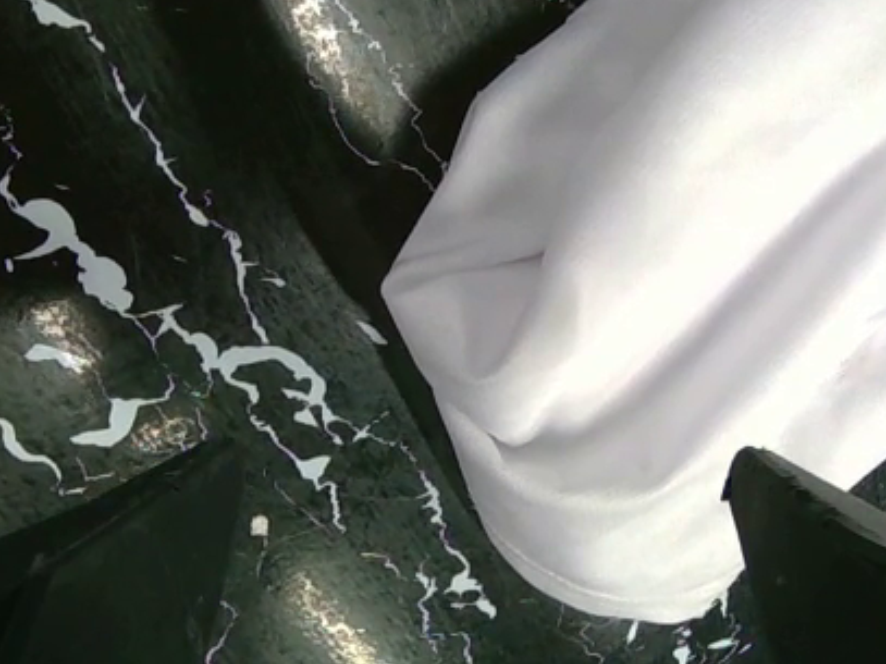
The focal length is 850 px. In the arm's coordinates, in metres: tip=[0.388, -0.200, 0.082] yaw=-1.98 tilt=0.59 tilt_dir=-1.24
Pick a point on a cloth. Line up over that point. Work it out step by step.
Cloth: at (797, 173)
Going straight down, the gripper lands at: (419, 372)
Error right in the image ~ 0.098 m
Error up in the image ~ 0.030 m
Image right, in the arm's axes = (cos(yaw), sin(yaw)) = (cos(-1.98), sin(-1.98)) = (-0.398, -0.917)
Image up, in the arm's axes = (-sin(yaw), cos(yaw)) = (0.917, -0.398)
Move = error right * image right + error up * image up = 0.098 * (-0.398, -0.917) + 0.030 * (0.917, -0.398) = (-0.011, -0.102) m
New position = tip + move = (0.388, -0.200) + (-0.011, -0.102) = (0.377, -0.302) m
Length of the move = sqrt((-0.011)**2 + (-0.102)**2) = 0.103 m
Lined up before moving (within 0.02 m)? 0.103 >= 0.02, so no
